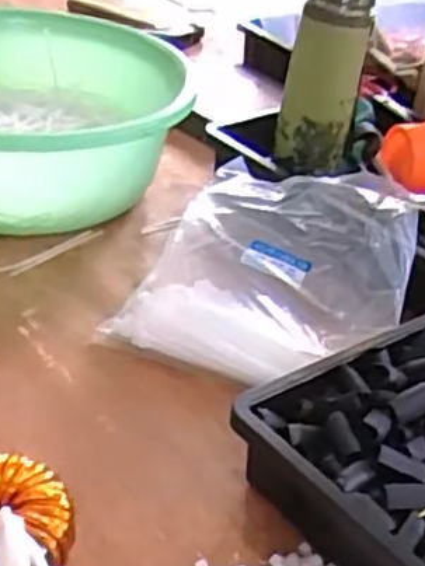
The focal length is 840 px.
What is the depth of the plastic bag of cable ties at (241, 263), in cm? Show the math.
Endpoints: (103, 326), (397, 325)
Physical size ≈ 24.0 cm
Apparent size = sqrt((397 - 103)^2 + (326 - 325)^2) = 294 px
Depth = focal length * physical size / apparent size = 840 * 24.0 / 294 = 68.6 cm
